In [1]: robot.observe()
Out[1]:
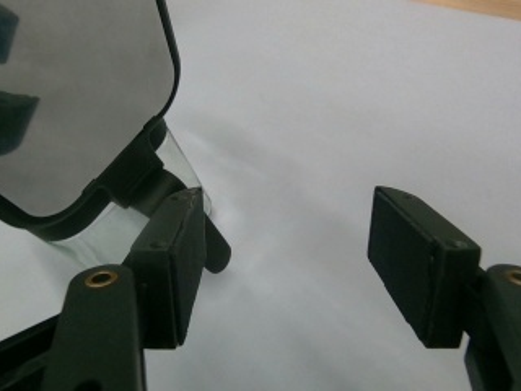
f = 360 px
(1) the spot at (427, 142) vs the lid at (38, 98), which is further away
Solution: The spot at (427, 142)
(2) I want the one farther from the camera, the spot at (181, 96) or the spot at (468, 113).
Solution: The spot at (181, 96)
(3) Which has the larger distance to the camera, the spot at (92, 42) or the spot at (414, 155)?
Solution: The spot at (414, 155)
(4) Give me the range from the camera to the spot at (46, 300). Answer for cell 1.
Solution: 0.201 m
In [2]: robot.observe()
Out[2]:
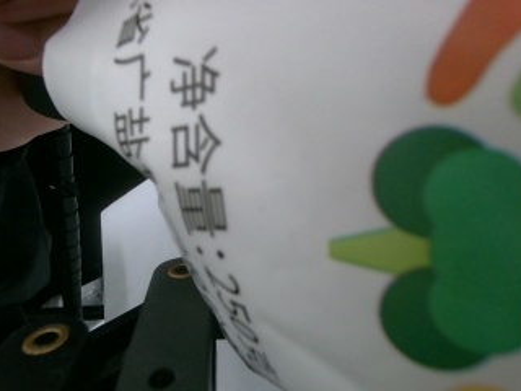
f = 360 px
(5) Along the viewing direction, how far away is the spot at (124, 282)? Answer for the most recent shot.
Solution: 0.291 m
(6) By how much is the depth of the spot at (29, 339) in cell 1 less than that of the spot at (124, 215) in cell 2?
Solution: 0.303 m
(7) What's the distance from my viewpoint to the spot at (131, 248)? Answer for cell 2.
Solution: 0.320 m
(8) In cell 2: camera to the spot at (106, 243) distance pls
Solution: 0.345 m
